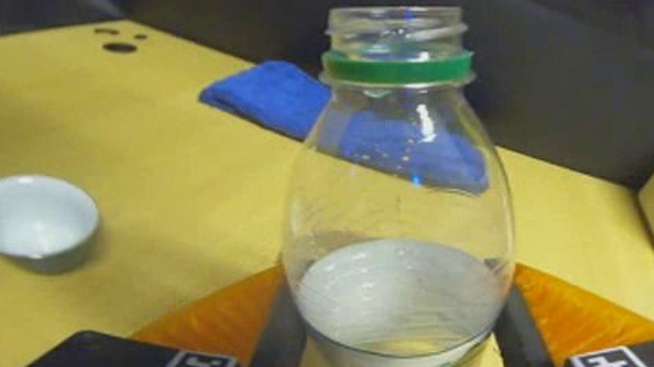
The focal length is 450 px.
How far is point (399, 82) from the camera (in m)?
0.10
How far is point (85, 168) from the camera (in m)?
0.34
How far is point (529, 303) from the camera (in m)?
0.11
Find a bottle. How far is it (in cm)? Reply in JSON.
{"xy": [397, 199], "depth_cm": 10.0}
